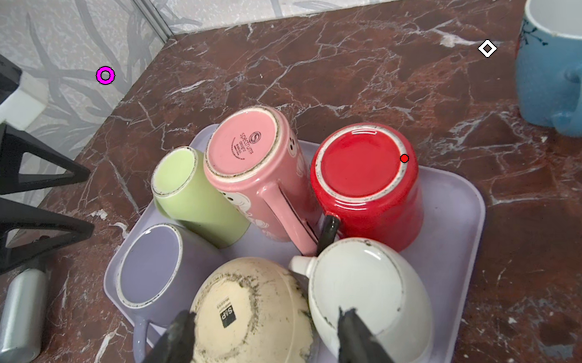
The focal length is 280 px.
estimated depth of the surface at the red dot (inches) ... 8.5
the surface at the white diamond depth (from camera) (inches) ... 13.8
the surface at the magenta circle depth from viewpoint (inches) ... 26.6
